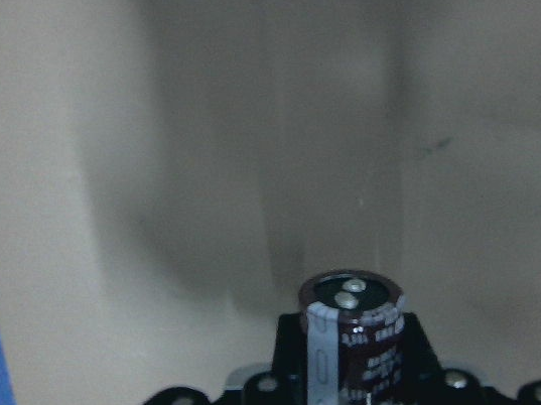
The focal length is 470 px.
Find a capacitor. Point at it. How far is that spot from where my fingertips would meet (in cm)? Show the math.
Where the fingertips would meet: pixel (346, 342), depth ≈ 16.0 cm
Capacitor: pixel (351, 308), depth ≈ 13.1 cm
Forward = object depth - fingertip depth = 13.1 - 16.0 = -2.9 cm
Right of the fingertips ≈ -0.1 cm
Down from the fingertips ≈ -2.0 cm
Total distance = √(forward² + right² + down²) = √((-2.9)² + (-0.1)² + (-2.0)²) = 3.5 cm
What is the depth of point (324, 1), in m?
0.149
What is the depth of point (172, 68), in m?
0.151
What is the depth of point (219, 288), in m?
0.171
